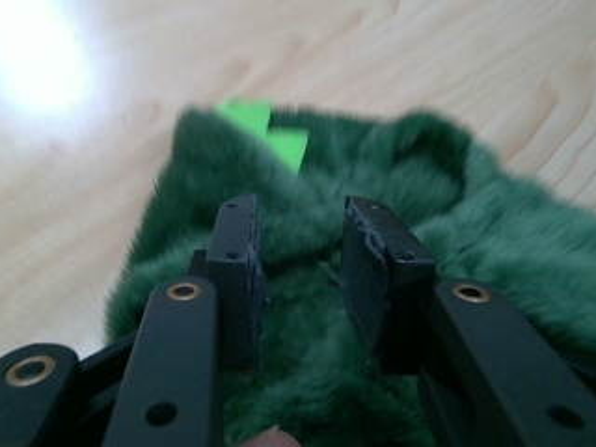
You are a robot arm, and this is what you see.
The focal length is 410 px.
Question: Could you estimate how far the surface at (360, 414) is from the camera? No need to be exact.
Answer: 9 cm

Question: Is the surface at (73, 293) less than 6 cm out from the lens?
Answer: no

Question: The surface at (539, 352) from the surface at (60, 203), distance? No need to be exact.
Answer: 14 cm

